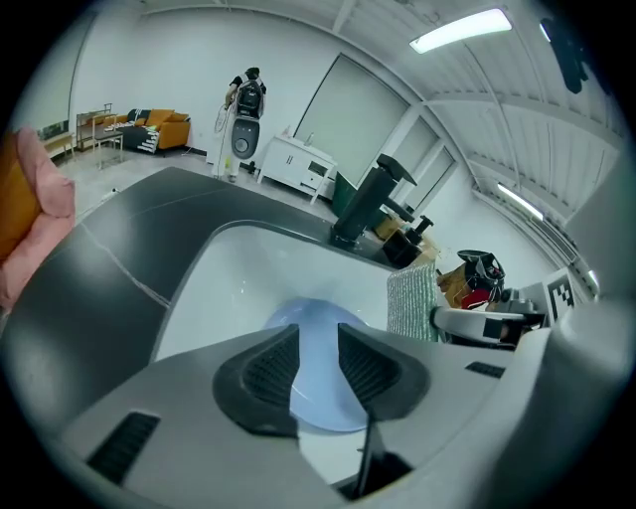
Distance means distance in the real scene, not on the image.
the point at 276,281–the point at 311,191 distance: 2.29m
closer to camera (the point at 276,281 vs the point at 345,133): the point at 276,281
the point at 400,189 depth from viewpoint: 3.04m
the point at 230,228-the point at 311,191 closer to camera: the point at 230,228
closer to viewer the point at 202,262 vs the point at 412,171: the point at 202,262
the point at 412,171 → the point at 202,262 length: 3.87m
